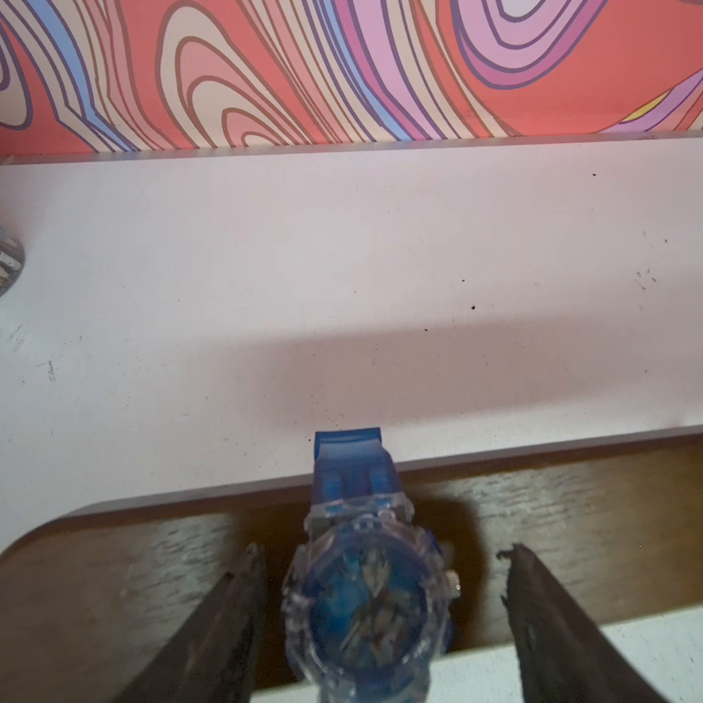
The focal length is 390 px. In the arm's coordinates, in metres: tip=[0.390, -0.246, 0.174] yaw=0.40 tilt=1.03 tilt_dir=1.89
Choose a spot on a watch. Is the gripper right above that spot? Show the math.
Watch: at (370, 589)
Going straight down, the gripper lands at: (382, 567)
Offset right in the picture ≈ -0.004 m
Offset up in the picture ≈ -0.004 m
Picture right, in the arm's axes = (cos(yaw), sin(yaw)) = (cos(0.40), sin(0.40)) = (0.921, 0.389)
Picture up, in the arm's axes = (-sin(yaw), cos(yaw)) = (-0.389, 0.921)
Move = offset right × picture right + offset up × picture up = -0.004 × (0.921, 0.389) + (-0.004) × (-0.389, 0.921) = (-0.002, -0.005) m
Goal = tip + move = (0.390, -0.246) + (-0.002, -0.005) = (0.388, -0.251) m
Distance to move = √((-0.002)² + (-0.005)²) = 0.005 m
Lined up (within 0.02 m)? 0.005 < 0.02, so yes
